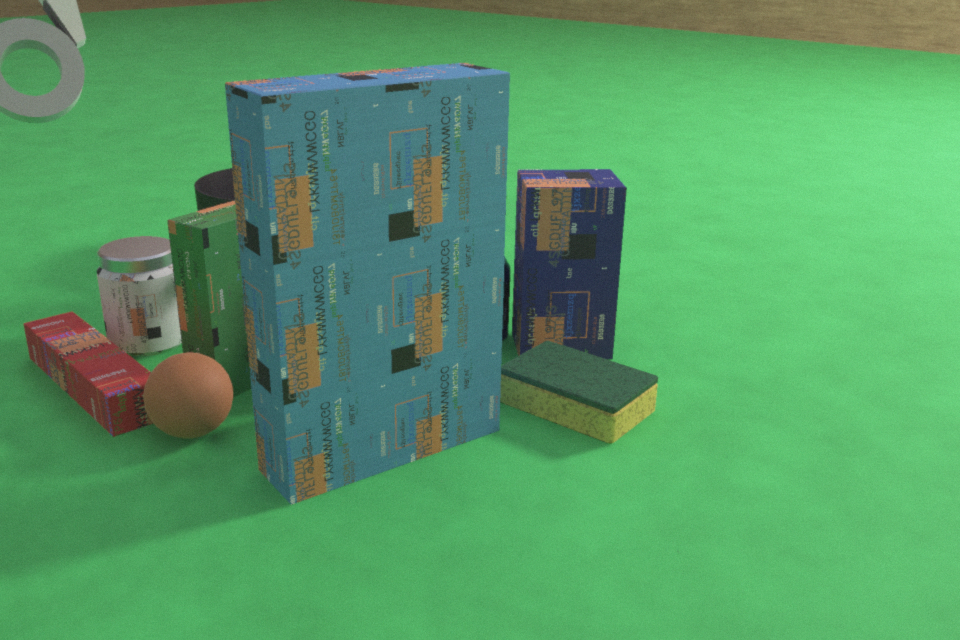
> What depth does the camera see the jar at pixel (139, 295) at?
83.8 cm
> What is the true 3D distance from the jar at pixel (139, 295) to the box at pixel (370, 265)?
31.7 cm
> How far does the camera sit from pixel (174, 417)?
69.7 cm
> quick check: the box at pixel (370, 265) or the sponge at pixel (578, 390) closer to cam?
the box
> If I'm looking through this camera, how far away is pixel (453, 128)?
62.7 cm
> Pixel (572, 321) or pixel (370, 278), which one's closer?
pixel (370, 278)
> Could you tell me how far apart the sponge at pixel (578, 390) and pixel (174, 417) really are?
31.2 cm
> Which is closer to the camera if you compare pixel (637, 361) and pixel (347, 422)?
pixel (347, 422)
